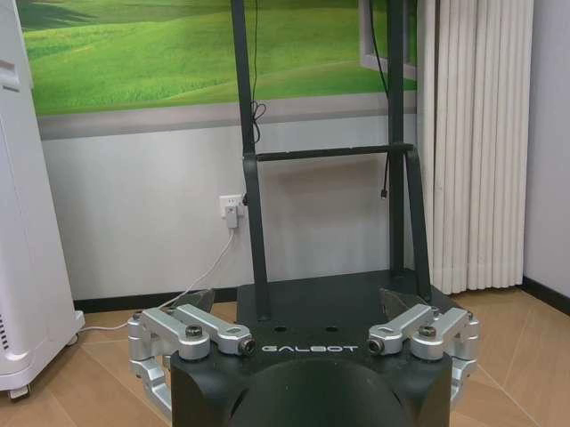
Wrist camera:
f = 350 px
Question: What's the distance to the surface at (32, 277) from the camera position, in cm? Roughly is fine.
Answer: About 93cm from the camera.

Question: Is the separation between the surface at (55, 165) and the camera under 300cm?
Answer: Yes

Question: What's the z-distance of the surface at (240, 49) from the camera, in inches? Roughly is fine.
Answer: 43in from the camera.

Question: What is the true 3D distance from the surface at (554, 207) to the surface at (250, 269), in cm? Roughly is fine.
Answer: Approximately 110cm.

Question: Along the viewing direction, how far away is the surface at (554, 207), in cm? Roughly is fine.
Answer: Depth: 117cm.

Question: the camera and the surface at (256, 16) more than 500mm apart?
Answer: Yes

